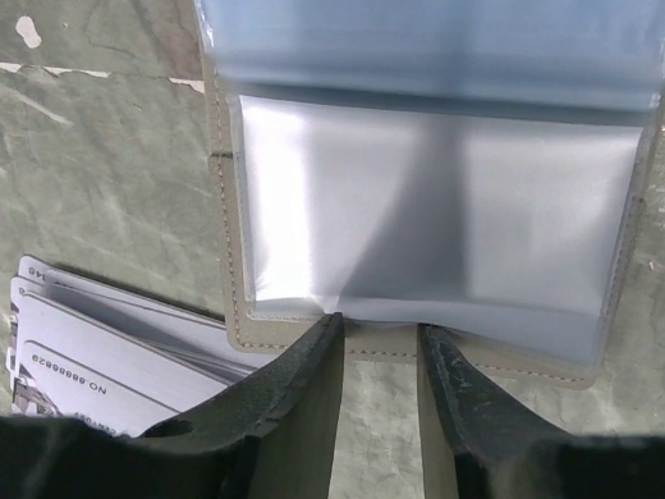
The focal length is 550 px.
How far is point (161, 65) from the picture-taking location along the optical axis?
141mm

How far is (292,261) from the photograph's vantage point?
0.148 meters

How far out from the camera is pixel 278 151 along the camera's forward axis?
13.4 cm

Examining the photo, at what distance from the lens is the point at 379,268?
0.464 feet

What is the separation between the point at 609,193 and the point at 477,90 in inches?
1.49

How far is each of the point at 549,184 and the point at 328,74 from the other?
0.179 ft

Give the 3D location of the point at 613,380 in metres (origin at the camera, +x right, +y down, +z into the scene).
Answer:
(0.079, 0.037, 0.146)

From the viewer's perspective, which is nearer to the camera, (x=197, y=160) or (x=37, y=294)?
(x=197, y=160)

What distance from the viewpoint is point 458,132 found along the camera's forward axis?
0.120 m

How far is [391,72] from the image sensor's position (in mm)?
117

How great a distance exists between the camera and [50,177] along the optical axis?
0.166 m

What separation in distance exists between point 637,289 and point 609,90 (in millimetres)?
54

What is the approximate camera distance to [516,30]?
10.6cm

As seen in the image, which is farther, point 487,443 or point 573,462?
point 487,443

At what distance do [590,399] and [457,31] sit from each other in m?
0.108

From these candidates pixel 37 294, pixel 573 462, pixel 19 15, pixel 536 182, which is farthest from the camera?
pixel 37 294

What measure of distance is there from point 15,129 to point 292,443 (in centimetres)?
12.9

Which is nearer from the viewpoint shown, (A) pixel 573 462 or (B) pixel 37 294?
(A) pixel 573 462

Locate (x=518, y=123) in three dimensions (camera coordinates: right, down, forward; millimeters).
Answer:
(40, -27, 116)

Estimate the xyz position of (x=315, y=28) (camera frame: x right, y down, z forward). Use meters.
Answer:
(-0.003, -0.046, 0.117)

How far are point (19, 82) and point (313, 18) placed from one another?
86mm

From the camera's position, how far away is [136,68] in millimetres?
144

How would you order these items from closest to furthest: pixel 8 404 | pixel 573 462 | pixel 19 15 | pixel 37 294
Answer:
1. pixel 573 462
2. pixel 19 15
3. pixel 37 294
4. pixel 8 404
